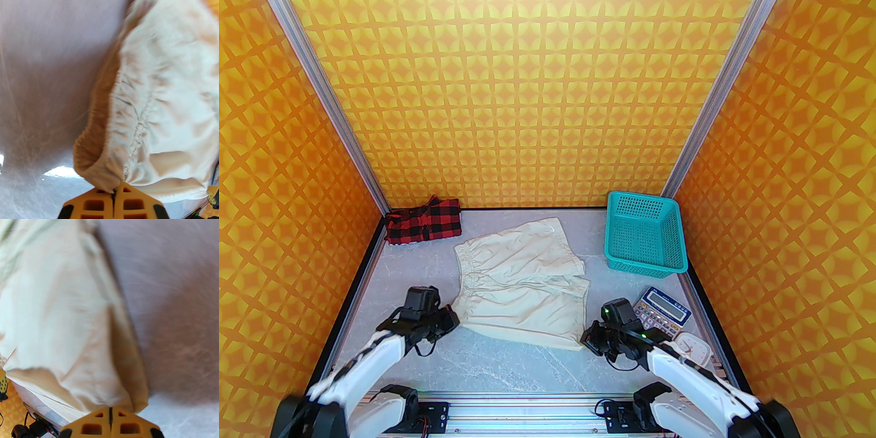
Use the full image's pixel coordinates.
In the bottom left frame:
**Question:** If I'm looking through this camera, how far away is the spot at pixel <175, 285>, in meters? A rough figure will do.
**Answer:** 0.07 meters.

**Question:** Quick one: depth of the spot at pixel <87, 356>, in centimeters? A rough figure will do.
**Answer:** 12 centimeters.

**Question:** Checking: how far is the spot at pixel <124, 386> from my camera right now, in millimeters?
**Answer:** 103 millimeters.

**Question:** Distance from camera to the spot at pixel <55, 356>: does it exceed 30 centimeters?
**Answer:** No.

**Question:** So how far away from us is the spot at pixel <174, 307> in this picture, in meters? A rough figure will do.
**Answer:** 0.07 meters.

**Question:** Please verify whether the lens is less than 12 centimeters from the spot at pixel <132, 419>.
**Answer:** Yes.

